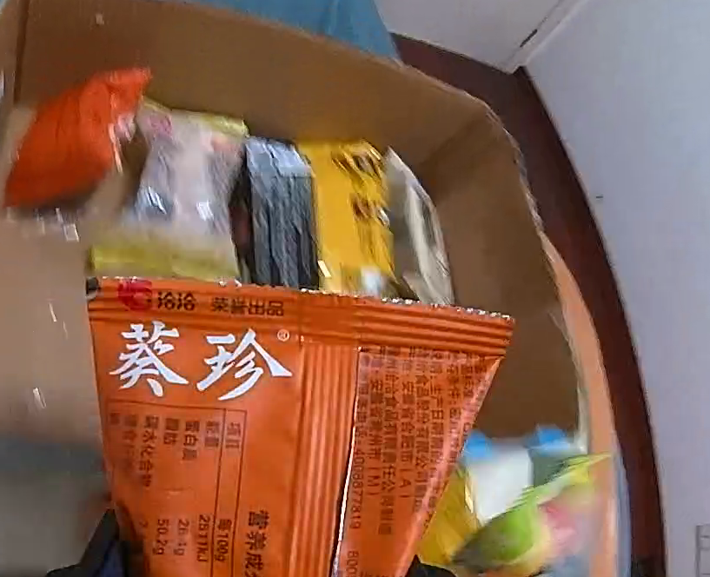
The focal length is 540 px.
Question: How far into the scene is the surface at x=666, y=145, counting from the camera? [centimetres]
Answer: 163.5 cm

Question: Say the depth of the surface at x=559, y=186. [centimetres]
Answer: 192.8 cm

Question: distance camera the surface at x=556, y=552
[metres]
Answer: 0.143 m

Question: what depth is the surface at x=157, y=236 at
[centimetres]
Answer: 31.1 cm

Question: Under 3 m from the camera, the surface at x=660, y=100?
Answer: yes

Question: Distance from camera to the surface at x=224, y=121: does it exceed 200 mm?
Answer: yes

